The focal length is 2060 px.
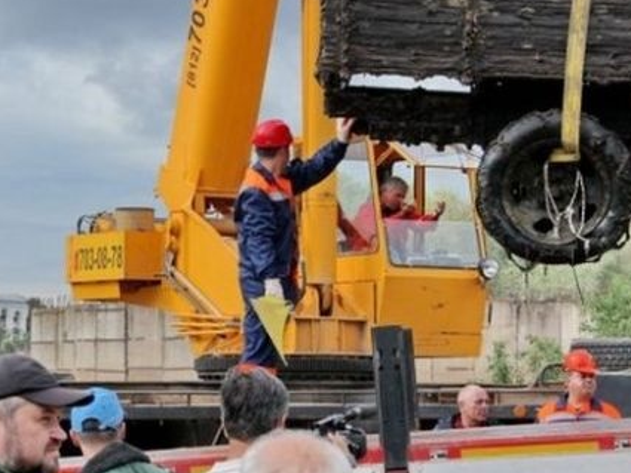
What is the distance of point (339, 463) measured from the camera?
12.3 feet

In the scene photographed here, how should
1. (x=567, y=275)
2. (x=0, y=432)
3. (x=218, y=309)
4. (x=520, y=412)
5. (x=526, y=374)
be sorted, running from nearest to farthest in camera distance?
1. (x=0, y=432)
2. (x=520, y=412)
3. (x=218, y=309)
4. (x=526, y=374)
5. (x=567, y=275)

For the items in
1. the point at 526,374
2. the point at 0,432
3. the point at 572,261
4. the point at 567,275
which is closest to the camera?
the point at 0,432

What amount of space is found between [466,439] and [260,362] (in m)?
2.65

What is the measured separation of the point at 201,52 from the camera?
48.1 feet

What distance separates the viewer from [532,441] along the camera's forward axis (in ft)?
25.7

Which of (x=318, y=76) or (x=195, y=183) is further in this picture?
(x=195, y=183)

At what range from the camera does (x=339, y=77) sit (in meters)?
9.93

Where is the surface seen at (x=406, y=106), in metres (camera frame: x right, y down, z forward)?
(0.45, -0.65, 10.33)

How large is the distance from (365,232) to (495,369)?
25438 mm

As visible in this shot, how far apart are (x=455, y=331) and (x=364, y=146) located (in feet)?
5.00

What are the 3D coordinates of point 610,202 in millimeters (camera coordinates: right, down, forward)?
(1393, -161, 9759)

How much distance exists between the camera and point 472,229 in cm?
1416

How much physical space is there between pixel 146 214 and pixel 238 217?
4747 mm

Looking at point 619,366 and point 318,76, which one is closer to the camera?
point 318,76

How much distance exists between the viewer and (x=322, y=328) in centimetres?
1312

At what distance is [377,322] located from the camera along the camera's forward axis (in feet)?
44.9

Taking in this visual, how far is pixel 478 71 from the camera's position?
9.79 m

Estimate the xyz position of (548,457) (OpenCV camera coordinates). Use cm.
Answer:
(88, 84, 786)

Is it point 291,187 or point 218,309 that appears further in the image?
point 218,309

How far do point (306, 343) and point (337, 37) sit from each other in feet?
11.5

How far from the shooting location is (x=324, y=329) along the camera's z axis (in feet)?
43.0

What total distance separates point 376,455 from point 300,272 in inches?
219
